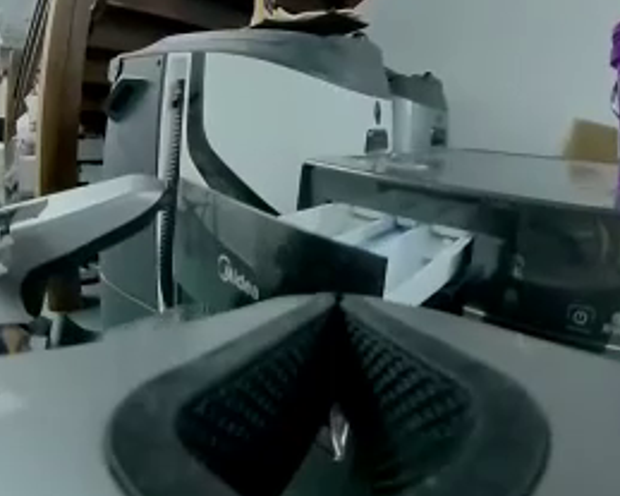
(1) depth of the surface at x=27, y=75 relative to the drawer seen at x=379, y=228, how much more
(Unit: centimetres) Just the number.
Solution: 155.7
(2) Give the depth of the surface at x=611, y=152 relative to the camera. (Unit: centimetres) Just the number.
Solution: 93.7
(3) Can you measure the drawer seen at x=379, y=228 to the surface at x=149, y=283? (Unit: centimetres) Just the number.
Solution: 63.9
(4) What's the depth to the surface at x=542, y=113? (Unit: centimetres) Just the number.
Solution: 136.9
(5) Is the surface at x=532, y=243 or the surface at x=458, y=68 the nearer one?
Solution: surface at x=532, y=243
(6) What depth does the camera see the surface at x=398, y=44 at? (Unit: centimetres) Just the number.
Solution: 161.5
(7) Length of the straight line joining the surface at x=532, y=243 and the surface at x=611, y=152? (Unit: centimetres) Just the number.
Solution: 110.6
